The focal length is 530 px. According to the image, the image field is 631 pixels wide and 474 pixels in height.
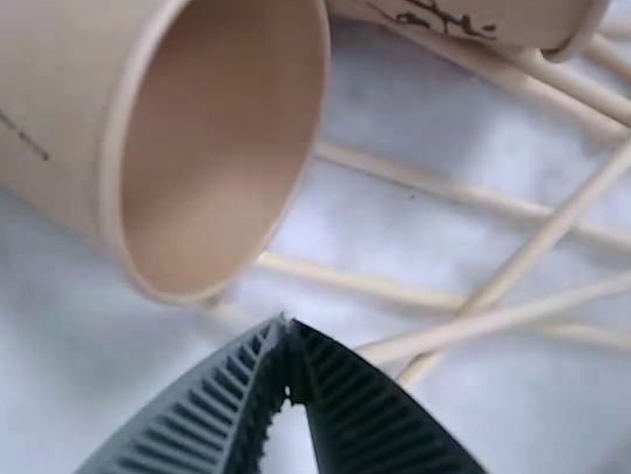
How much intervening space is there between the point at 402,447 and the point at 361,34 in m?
0.113

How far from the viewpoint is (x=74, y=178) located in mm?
82

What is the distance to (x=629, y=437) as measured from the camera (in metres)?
0.128

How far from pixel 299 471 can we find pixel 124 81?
0.332 feet

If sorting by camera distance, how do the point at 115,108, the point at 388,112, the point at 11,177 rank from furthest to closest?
the point at 388,112
the point at 11,177
the point at 115,108

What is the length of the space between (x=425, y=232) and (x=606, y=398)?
0.195 ft

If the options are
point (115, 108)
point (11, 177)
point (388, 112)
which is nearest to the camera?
point (115, 108)

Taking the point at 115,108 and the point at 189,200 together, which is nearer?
the point at 115,108

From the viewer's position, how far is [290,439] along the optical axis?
13.3 cm

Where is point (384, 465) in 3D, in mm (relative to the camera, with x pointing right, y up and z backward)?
(11, -35, -82)

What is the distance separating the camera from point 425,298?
13.6 centimetres

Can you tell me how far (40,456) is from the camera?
0.138 metres

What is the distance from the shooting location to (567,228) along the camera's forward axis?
0.137 m

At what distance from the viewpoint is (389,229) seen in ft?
0.462

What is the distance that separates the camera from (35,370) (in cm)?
14.2

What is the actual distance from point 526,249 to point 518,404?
0.127 feet

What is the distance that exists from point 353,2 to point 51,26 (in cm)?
6.4

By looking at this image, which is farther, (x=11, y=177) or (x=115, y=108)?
(x=11, y=177)

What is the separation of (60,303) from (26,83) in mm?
79

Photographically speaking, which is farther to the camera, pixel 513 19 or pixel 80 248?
pixel 80 248

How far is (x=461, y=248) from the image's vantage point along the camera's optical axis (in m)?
0.139

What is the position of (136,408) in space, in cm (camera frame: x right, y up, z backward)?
(-4.7, -4.5, -13.8)

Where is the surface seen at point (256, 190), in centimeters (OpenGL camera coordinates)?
(-1.6, 1.2, -14.1)
